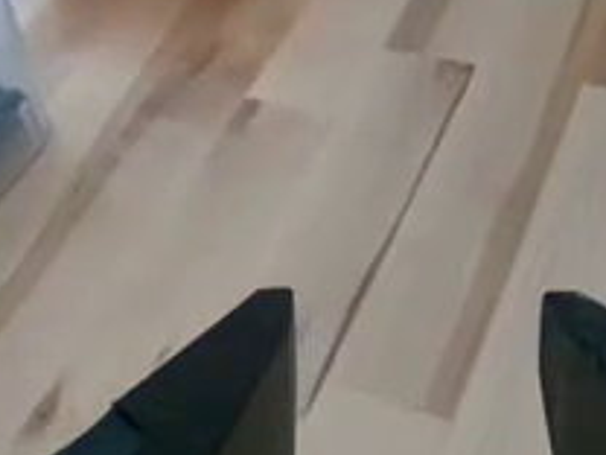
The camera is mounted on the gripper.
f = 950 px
Q: Is the surface at (x=557, y=45) at less than 60 centimetres from the camera?
A: Yep
Q: Who is nearer to the camera, the surface at (x=252, y=83) or the surface at (x=520, y=377)?
A: The surface at (x=520, y=377)
Q: From where this photo was taken, how far away is the surface at (x=406, y=342)?
A: ~31 centimetres
Q: Is the surface at (x=525, y=436) further away from the camera than the surface at (x=281, y=269)?
A: Nope
Q: distance from camera to the surface at (x=278, y=441)?
A: ~9 centimetres
